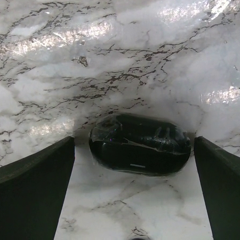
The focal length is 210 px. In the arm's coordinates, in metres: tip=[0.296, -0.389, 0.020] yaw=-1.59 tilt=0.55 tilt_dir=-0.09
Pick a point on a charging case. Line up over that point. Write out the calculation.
Charging case: at (140, 144)
Going straight down, the gripper lands at: (134, 140)
Error right in the picture ≈ 0.004 m
Error up in the picture ≈ 0.006 m
Picture right, in the arm's axes = (cos(yaw), sin(yaw)) = (cos(-1.59), sin(-1.59)) = (-0.019, -1.000)
Picture up, in the arm's axes = (-sin(yaw), cos(yaw)) = (1.000, -0.019)
Move = error right * picture right + error up * picture up = 0.004 * (-0.019, -1.000) + 0.006 * (1.000, -0.019) = (0.006, -0.004) m
New position = tip + move = (0.296, -0.389) + (0.006, -0.004) = (0.302, -0.393) m
Length of the move = sqrt(0.006^2 + (-0.004)^2) = 0.007 m
Lined up before the move (within 0.02 m)? 0.007 < 0.02, so yes
